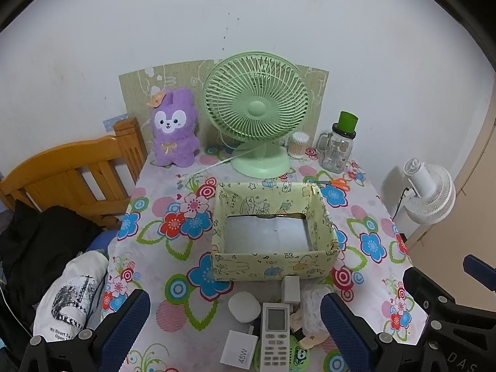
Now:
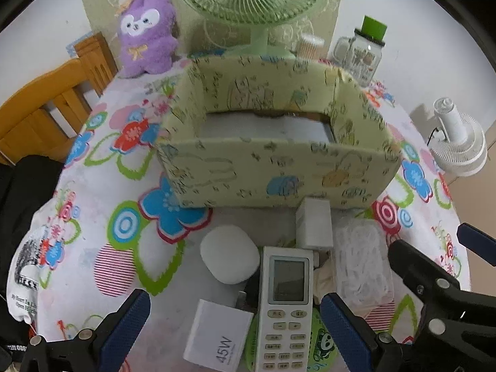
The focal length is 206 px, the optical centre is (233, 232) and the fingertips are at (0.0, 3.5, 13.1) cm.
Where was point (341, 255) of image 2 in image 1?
[306, 305]
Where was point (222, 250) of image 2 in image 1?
[240, 305]
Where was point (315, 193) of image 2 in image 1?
[290, 273]
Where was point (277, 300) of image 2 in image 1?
[270, 329]
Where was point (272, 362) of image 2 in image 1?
[269, 361]
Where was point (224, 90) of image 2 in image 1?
[238, 204]
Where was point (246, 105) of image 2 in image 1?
[252, 212]
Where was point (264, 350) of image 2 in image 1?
[264, 354]
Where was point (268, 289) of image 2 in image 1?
[265, 324]
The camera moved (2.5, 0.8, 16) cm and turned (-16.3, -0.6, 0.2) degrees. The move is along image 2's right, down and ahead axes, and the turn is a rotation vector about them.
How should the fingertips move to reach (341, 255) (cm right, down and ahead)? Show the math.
Match in image 1: (306, 305)
Lens distortion: large, but it mostly cancels out here
With the camera's turn undone = (306, 305) rotated by (16.3, 0.6, -0.2) degrees = (304, 243)
Shift in x = 304 - 341 = -37 px
Pixels from centre = 304 - 233 = 71 px
Depth = (focal length · move right - pixels from centre · move ahead) / shift = (206 · 2.5 - 71 · 16) / (-37) = (515 - 1136) / (-37) = -621 / (-37) = 16.8 cm
Right of the camera ≈ 9.7 cm
Down from the camera ≈ 2.1 cm
Offset = (right, down, depth) - fingertips = (9.7, 2.1, 16.8) - (0.0, 3.5, 13.1) = (9.7, -1.4, 3.7) cm
Would closing now pinch that exact spot? no
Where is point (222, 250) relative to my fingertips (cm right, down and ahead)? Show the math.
Match in image 1: (240, 305)
Lens distortion: small
With the camera's turn undone = (240, 305) rotated by (16.3, 0.6, -0.2) degrees = (242, 244)
Shift in x = 242 - 222 = 20 px
Pixels from centre = 242 - 233 = 9 px
Depth = (focal length · move right - pixels from centre · move ahead) / shift = (206 · 2.5 - 9 · 16) / 20 = (515 - 144) / 20 = 371 / 20 = 18.6 cm
Right of the camera = (x - centre x) · depth / focal length = (222 - 233) · 18.6 / 206 = -1.0 cm
Down from the camera = (y - centre y) · depth / focal length = (250 - 232) · 18.6 / 206 = 1.6 cm
Offset = (right, down, depth) - fingertips = (-1.0, 1.6, 18.6) - (0.0, 3.5, 13.1) = (-1.0, -1.9, 5.5) cm
Would closing now pinch that exact spot? no
